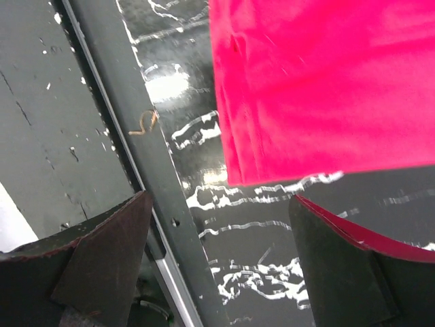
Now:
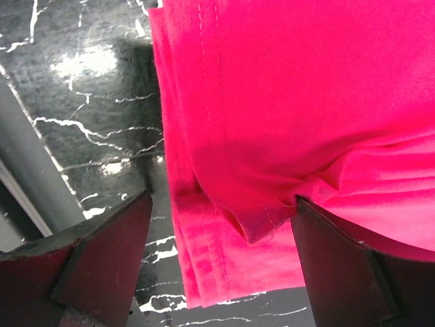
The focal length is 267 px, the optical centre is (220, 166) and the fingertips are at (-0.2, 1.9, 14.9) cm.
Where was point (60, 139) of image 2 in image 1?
[133, 11]
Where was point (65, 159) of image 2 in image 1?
[136, 31]
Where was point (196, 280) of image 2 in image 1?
[236, 153]
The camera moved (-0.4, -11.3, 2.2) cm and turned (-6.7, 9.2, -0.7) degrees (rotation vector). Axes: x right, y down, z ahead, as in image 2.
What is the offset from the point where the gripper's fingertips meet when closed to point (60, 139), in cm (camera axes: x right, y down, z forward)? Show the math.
Match in image 1: (133, 11)
Lens distortion: small
With the camera's turn undone = (133, 11) rotated by (6.7, -9.2, 0.7) degrees = (75, -49)
Disparity in y = -49 - 139 = -188 px
Pixels from centre = -49 - 166 = -215 px
Depth = (focal length × move down - pixels from centre × move ahead) / disparity = (267 × (-11.3) - (-215) × 2.2) / (-188) = (-3017.1 - (-473)) / (-188) = -2544.1 / (-188) = 13.5 cm
Right of the camera = (x - centre x) × depth / focal length = (60 - 220) × 13.5 / 267 = -8.1 cm
Down from the camera = (y - centre y) × depth / focal length = (139 - 166) × 13.5 / 267 = -1.4 cm
Offset = (right, down, depth) - fingertips = (-8.1, -1.4, 13.5) - (-0.2, 1.9, 14.9) = (-7.9, -3.3, -1.4) cm
Between the fingers? no
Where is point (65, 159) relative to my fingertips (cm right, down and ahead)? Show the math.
Match in image 1: (136, 31)
Lens distortion: small
With the camera's turn undone = (136, 31) rotated by (6.7, -9.2, 0.7) degrees = (80, -24)
Disparity in y = -24 - 159 = -183 px
Pixels from centre = -24 - 166 = -190 px
Depth = (focal length × move down - pixels from centre × move ahead) / disparity = (267 × (-11.3) - (-190) × 2.2) / (-183) = (-3017.1 - (-418)) / (-183) = -2599.1 / (-183) = 14.2 cm
Right of the camera = (x - centre x) × depth / focal length = (65 - 220) × 14.2 / 267 = -8.2 cm
Down from the camera = (y - centre y) × depth / focal length = (159 - 166) × 14.2 / 267 = -0.4 cm
Offset = (right, down, depth) - fingertips = (-8.2, -0.4, 14.2) - (-0.2, 1.9, 14.9) = (-8.0, -2.3, -0.7) cm
Between the fingers? no
